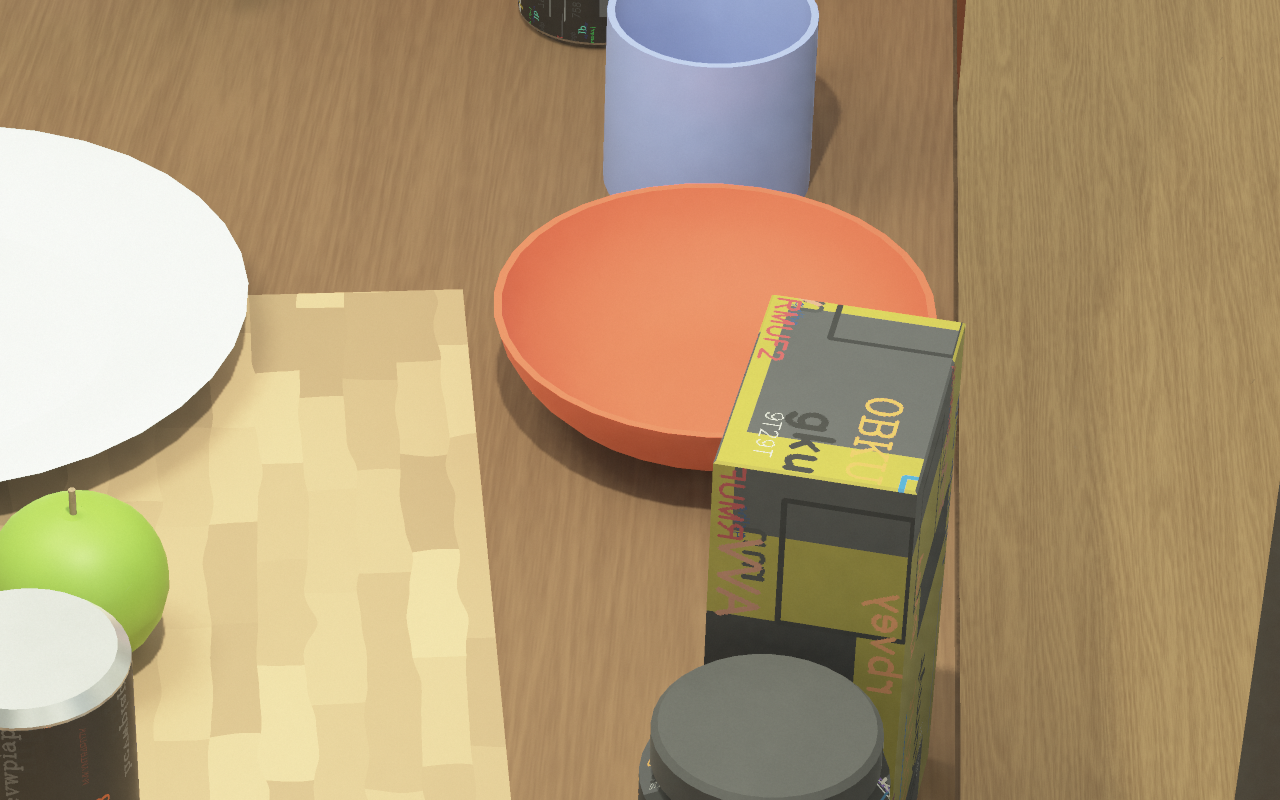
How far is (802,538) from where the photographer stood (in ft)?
4.33

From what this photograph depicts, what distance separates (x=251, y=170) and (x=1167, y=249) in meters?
1.24

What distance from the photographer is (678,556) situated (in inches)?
61.67

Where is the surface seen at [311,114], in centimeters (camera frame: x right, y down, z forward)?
(-13.6, -11.8, 179.8)

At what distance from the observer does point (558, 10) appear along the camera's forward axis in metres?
1.83

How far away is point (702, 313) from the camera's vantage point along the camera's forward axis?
1.68m

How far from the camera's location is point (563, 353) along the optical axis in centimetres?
164.5

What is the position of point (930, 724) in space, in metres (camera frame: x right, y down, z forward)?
(0.098, 0.110, 1.471)

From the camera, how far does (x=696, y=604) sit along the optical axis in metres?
1.54

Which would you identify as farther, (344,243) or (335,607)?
(344,243)

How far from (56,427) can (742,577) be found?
0.37 m

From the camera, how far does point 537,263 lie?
165.3 centimetres

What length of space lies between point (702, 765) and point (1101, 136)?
1771 mm

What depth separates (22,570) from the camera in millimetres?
1473

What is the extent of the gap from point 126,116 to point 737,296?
0.28 m

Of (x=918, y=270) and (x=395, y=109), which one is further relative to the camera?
(x=395, y=109)

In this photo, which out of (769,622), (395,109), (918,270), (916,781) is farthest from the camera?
(395,109)

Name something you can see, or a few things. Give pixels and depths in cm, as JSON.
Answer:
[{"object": "box", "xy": [841, 507], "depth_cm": 131.0}]
